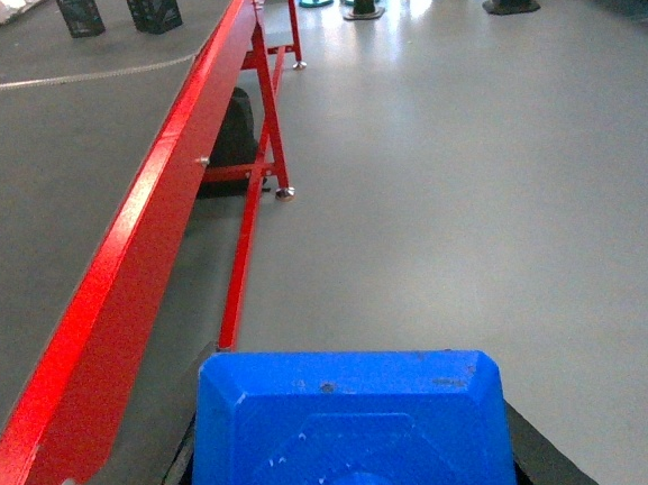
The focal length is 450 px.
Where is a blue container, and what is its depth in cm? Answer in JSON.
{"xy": [337, 429], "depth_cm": 6.1}
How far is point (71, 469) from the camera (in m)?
0.332
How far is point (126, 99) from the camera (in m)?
0.756
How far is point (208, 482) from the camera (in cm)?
6.2
